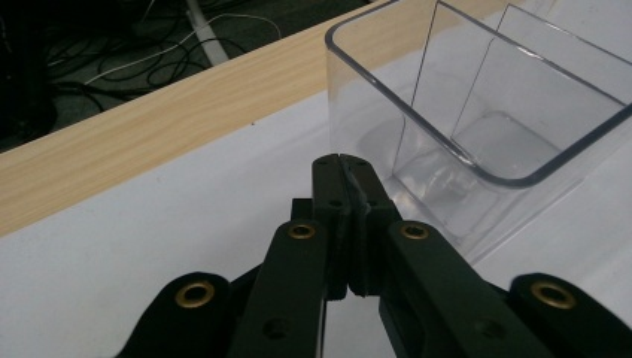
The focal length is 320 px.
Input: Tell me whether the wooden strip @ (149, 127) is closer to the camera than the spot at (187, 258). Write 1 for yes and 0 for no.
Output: 0
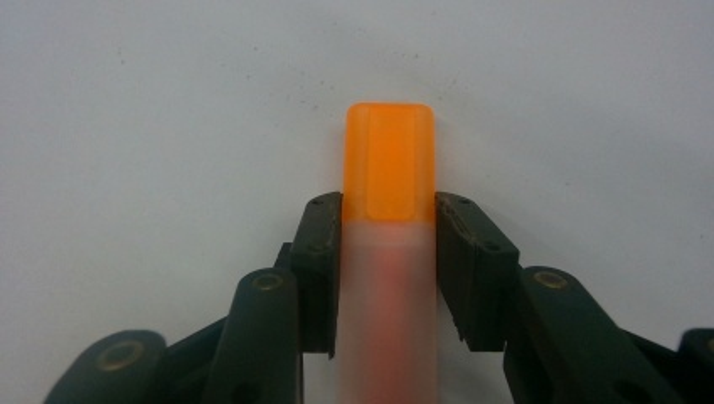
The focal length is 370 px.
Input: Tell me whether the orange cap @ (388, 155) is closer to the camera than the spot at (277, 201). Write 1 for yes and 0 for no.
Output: 1
